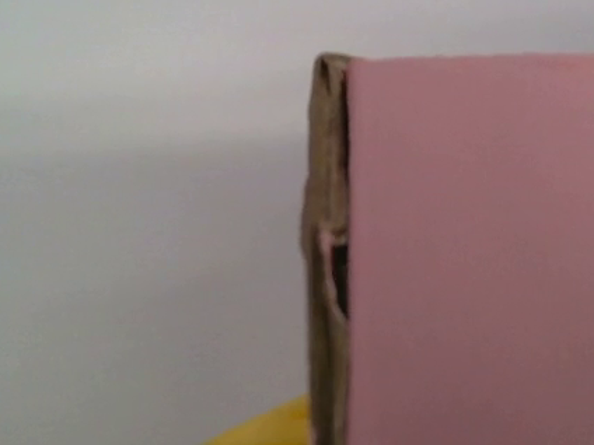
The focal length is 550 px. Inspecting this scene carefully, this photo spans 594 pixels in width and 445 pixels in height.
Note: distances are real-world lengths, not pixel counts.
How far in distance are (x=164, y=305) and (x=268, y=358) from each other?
44mm

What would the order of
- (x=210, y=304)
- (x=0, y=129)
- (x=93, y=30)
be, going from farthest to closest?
(x=93, y=30) > (x=0, y=129) > (x=210, y=304)

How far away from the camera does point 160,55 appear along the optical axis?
0.28m

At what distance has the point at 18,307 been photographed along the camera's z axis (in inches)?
8.02

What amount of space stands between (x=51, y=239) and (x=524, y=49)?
29.2 centimetres

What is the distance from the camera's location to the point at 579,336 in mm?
51

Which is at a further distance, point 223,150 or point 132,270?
point 223,150

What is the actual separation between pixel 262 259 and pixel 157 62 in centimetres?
12.2

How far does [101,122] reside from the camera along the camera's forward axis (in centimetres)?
25.4

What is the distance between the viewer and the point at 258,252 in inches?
9.03

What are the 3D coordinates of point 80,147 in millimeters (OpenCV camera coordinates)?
(-92, -32, 245)

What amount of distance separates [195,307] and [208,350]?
18 mm

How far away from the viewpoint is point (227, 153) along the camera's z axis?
0.26 meters

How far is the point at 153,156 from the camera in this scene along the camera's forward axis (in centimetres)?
24.8

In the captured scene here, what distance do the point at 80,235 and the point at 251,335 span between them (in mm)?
77

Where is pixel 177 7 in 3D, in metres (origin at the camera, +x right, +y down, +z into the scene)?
(-0.065, -0.118, 0.306)

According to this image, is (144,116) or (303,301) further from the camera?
(144,116)

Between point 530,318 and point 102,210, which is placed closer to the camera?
point 530,318

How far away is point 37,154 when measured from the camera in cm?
24.0

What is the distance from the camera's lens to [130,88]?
0.27 meters

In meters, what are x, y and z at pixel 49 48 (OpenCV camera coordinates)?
(-0.118, -0.084, 0.274)

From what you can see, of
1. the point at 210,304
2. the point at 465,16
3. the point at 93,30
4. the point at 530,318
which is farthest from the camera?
the point at 465,16

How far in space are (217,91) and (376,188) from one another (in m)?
0.23
